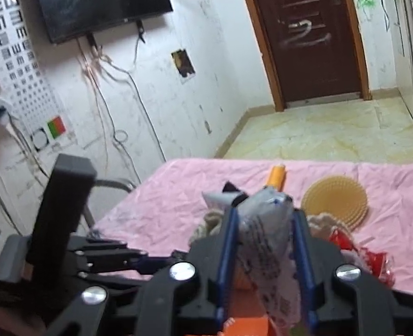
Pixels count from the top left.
Hey, which is nearer the camera, the yellow round brush at (336,201) or the surface at (93,197)? Answer in a sentence. Between the yellow round brush at (336,201) and the surface at (93,197), the lens is nearest to the yellow round brush at (336,201).
The surface at (202,149) or the white printed plastic packet at (264,234): which one is farther away from the camera? Answer in a sentence. Between the surface at (202,149) and the white printed plastic packet at (264,234), the more distant from the lens is the surface at (202,149).
How far into the scene is the surface at (243,111), counting from the camera? Answer in a sentence. From where the picture was taken, the surface at (243,111) is about 272.4 centimetres away.
From the camera, how far is the surface at (190,207)? Answer in a sentence. The picture puts the surface at (190,207) at a depth of 40.2 centimetres.
